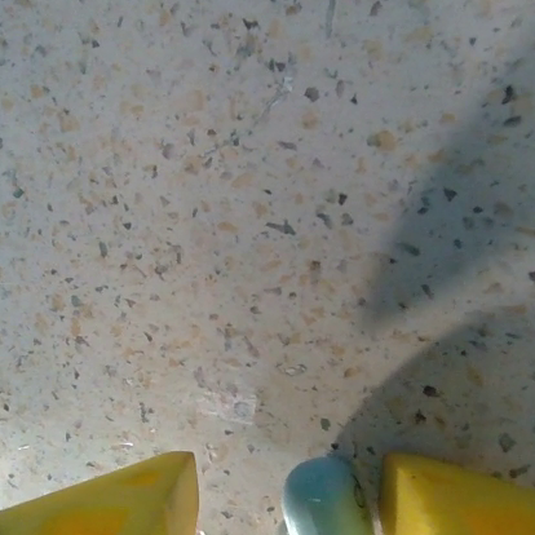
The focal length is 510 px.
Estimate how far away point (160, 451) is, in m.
0.115
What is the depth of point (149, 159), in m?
0.097
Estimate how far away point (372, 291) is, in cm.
8.5
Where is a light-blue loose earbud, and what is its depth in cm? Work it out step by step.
Position in the image: (325, 525)
Edges: (285, 521), (370, 516)
Apparent size = sqrt((370 - 285)**2 + (521 - 516)**2) = 85 px
Real size ~ 1.6 cm
Distance = focal length * real size / apparent size = 510 * 1.6 / 85 = 9.6 cm
